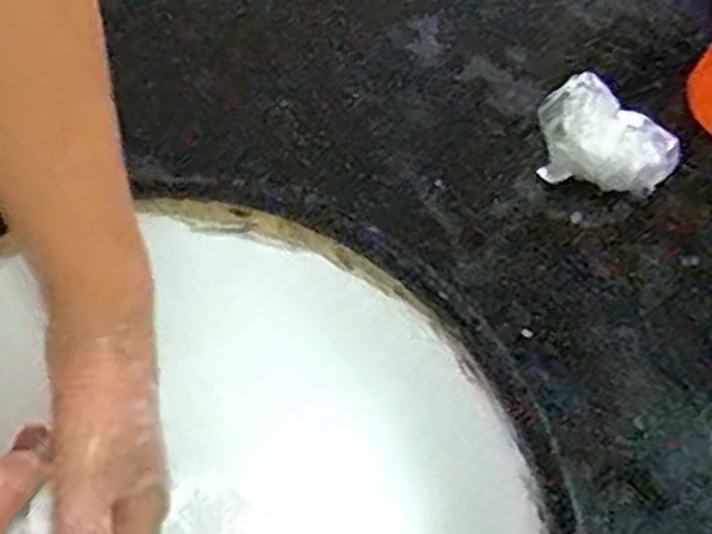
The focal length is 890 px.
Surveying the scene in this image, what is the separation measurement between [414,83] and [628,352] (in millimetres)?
167

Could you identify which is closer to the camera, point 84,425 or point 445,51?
point 84,425

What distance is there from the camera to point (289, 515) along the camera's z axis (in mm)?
500

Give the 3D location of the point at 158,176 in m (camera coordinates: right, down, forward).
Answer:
(-0.098, -0.045, 0.434)

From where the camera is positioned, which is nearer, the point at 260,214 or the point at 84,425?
the point at 84,425

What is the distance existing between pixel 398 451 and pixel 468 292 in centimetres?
11.9

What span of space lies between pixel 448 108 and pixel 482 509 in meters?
0.208

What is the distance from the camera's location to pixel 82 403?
1.159 feet

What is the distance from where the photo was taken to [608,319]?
0.414 m

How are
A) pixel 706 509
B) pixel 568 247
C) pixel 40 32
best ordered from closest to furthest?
pixel 40 32
pixel 706 509
pixel 568 247

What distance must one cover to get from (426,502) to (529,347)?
0.128 metres

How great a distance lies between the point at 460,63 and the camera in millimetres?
464

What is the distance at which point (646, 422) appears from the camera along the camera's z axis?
0.397m

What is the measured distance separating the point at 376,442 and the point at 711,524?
17.2cm

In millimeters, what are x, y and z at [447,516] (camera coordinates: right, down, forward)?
(47, 131, 485)

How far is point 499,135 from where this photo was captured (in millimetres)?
444

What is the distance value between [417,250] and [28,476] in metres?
0.198

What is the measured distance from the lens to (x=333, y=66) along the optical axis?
461mm

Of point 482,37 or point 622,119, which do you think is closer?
point 622,119

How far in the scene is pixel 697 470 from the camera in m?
0.392

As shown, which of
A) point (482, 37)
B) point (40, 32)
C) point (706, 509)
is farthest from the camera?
point (482, 37)

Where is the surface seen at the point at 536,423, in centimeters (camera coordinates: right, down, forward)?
(7.7, 6.7, 40.0)

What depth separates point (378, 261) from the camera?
42.7cm
